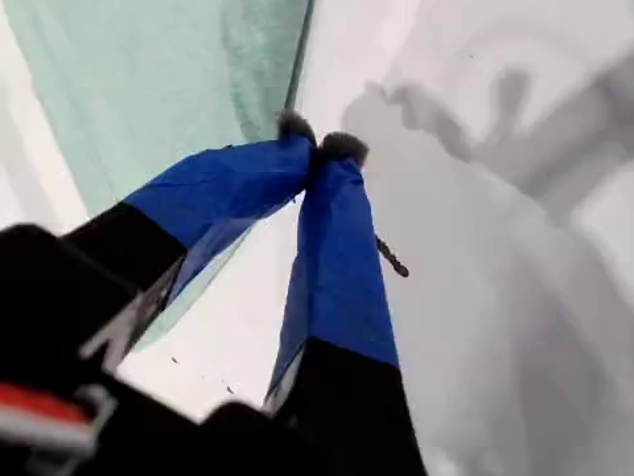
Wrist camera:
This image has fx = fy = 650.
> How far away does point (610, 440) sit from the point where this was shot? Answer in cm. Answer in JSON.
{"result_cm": 18.4}
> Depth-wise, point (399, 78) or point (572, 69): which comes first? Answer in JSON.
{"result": "point (572, 69)"}
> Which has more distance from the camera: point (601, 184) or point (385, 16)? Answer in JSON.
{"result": "point (385, 16)"}
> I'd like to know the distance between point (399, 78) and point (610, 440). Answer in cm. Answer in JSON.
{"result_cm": 12.4}
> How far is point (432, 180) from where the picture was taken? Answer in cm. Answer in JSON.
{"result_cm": 20.9}
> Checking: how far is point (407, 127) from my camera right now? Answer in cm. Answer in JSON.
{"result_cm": 21.3}
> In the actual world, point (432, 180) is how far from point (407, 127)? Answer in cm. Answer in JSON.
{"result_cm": 2.0}
